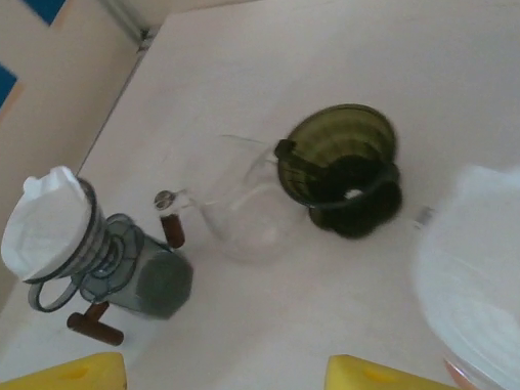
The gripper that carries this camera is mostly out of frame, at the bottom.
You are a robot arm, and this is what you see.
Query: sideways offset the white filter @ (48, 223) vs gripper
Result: Roughly 6.1 inches to the left for the white filter @ (48, 223).
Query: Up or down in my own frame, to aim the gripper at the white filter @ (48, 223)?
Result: In gripper coordinates, the vertical direction toward the white filter @ (48, 223) is down.
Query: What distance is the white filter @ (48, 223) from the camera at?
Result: Maybe 13.9 inches.
